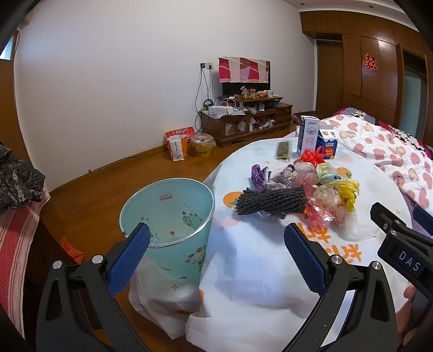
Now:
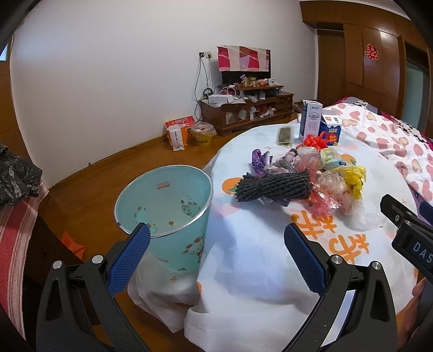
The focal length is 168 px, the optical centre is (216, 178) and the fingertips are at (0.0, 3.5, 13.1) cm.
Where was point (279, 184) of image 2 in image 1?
[276, 199]
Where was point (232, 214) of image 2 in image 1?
[232, 226]
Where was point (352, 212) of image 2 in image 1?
[345, 223]
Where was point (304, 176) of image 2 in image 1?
[300, 192]
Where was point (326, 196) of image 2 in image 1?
[320, 209]
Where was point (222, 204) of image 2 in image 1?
[223, 216]
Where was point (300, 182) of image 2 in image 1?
[296, 197]
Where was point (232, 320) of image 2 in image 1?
[233, 324]
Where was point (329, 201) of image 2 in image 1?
[323, 214]
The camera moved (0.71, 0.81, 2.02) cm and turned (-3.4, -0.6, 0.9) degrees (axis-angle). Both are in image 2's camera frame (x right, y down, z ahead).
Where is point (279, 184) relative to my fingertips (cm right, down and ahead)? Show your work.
In image 1: (276, 199)
Lens distortion: small
With the camera's turn undone = (276, 199) rotated by (3.4, 0.6, -0.9) degrees = (278, 188)
Disparity in y = 188 - 184 = 4 px, too small to triangulate
Depth by eye: about 22.6 cm
Right of the camera: about 8.9 cm
Down from the camera: about 0.9 cm
From the fingertips = (right, down, depth) - fingertips = (8.9, 0.9, 22.6) - (0.0, 3.5, 13.1) = (8.9, -2.6, 9.5) cm
Between the fingers? no
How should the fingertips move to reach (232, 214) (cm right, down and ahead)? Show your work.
In image 1: (232, 226)
Lens distortion: small
With the camera's turn undone = (232, 226) rotated by (3.4, 0.6, -0.9) degrees = (234, 215)
Disparity in x = 234 - 232 = 2 px, too small to triangulate
Depth by eye: about 26.6 cm
Right of the camera: about 2.5 cm
Down from the camera: about 5.9 cm
From the fingertips = (right, down, depth) - fingertips = (2.5, 5.9, 26.6) - (0.0, 3.5, 13.1) = (2.5, 2.4, 13.5) cm
Between the fingers? no
